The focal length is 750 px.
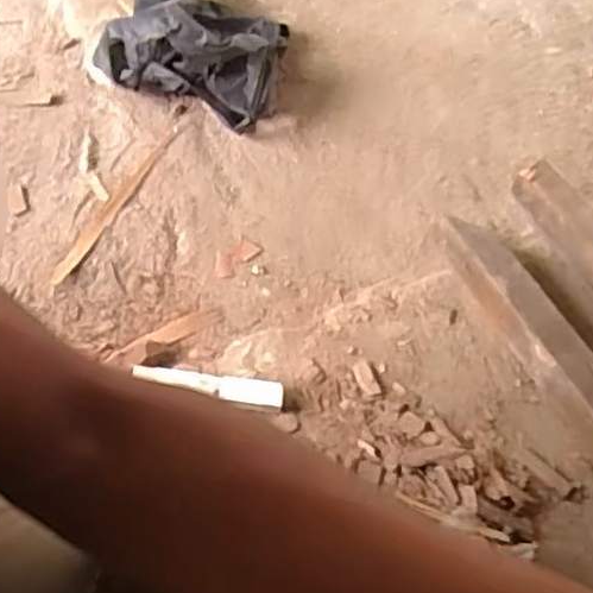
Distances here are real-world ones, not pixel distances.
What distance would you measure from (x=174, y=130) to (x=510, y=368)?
57.3 centimetres

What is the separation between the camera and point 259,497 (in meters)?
0.296

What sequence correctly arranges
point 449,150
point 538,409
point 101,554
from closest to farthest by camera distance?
1. point 101,554
2. point 538,409
3. point 449,150

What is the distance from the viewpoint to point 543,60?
127.7 cm

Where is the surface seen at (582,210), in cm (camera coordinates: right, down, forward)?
(35.9, -10.9, 96.5)

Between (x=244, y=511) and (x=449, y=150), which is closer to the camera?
(x=244, y=511)

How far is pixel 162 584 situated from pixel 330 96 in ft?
3.198

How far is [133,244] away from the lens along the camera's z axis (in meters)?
1.007

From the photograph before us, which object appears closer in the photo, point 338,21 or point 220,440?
point 220,440

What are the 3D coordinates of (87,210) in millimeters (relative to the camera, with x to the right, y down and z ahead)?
(-288, -118, 1011)

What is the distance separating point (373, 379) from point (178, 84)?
0.539 m

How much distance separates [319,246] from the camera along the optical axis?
103.7cm

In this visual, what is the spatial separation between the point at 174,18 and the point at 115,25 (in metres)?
0.124

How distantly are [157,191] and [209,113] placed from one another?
157 mm

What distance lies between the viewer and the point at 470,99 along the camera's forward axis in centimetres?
120.5

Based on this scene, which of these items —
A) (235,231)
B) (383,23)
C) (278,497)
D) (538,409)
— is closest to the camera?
(278,497)

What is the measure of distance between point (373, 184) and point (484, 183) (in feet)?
0.586

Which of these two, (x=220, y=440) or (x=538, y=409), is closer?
(x=220, y=440)

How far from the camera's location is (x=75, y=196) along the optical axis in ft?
3.363

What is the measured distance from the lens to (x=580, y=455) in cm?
86.9

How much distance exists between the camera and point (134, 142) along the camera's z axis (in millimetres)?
1080

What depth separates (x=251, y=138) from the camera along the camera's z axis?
110.0 centimetres

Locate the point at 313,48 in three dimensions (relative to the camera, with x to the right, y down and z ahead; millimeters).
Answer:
(27, -415, 1232)
